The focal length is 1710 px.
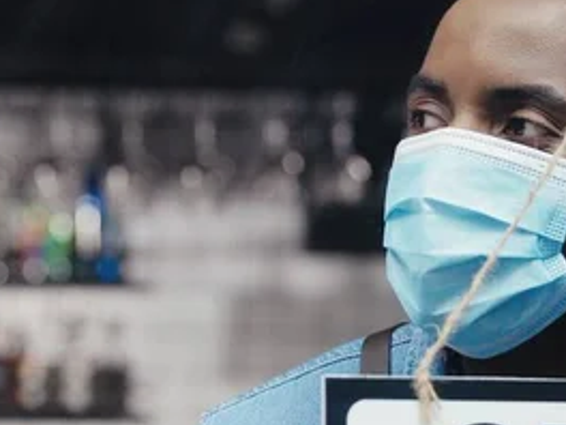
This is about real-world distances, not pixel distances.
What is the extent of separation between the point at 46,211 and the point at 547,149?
3.95m

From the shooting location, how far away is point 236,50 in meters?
4.19

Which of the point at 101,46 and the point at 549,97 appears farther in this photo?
the point at 101,46

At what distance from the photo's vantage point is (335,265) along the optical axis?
551 centimetres

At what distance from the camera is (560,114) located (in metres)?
1.21

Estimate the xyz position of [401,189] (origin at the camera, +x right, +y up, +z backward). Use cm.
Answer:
(8, 2, -118)

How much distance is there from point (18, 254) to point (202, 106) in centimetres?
72

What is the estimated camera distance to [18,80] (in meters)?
3.64

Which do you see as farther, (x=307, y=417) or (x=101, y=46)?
(x=101, y=46)

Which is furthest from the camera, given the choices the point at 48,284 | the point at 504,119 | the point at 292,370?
the point at 48,284

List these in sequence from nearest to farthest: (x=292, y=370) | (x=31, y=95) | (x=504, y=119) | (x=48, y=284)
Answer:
(x=504, y=119) < (x=292, y=370) < (x=31, y=95) < (x=48, y=284)

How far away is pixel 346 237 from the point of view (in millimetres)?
5044

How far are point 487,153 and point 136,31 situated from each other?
3217 mm

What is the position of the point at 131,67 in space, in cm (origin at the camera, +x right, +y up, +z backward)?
(-40, 38, -457)

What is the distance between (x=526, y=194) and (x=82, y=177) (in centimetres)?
412

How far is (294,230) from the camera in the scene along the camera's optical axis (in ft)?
18.9

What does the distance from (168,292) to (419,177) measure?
183 inches

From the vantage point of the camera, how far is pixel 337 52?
2778 millimetres

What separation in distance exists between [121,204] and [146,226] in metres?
0.12

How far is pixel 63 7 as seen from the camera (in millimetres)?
3707

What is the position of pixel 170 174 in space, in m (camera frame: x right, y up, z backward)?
(-0.34, 0.11, -5.23)

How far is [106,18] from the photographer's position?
421 cm

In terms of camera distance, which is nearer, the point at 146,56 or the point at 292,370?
the point at 292,370
